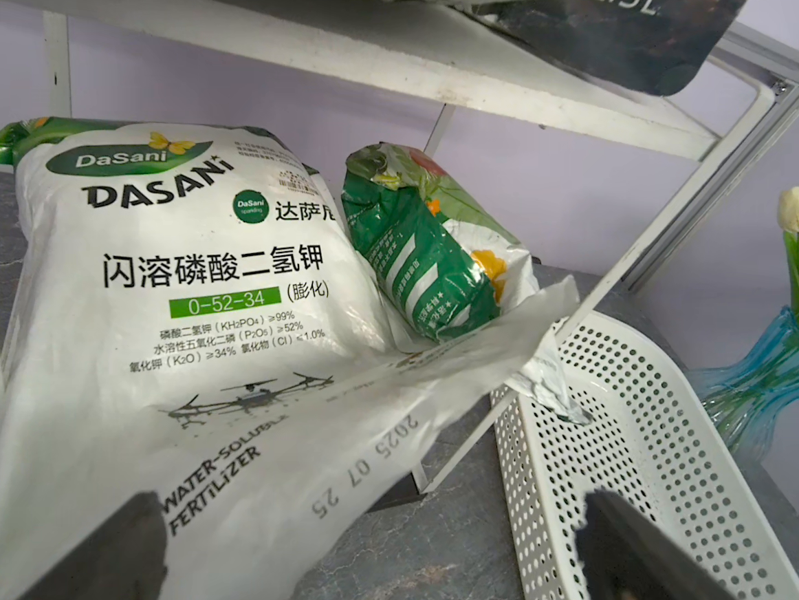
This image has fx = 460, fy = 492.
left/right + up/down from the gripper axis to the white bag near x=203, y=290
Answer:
Left 76 millimeters, then down 24 millimeters
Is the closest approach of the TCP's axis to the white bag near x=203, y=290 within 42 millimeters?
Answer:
Nope
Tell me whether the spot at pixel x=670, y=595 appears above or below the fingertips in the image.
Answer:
Below
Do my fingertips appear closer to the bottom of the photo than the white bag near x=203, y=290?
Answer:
Yep
